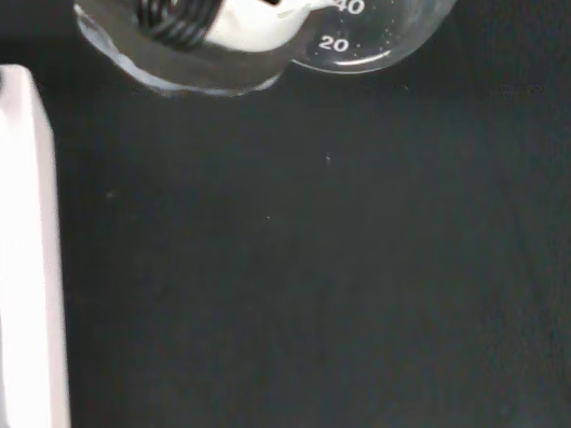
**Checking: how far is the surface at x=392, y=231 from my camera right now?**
~30.5 cm

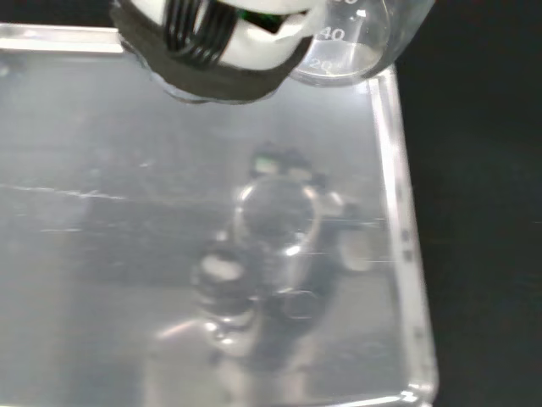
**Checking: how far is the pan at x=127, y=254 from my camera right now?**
~20.1 cm

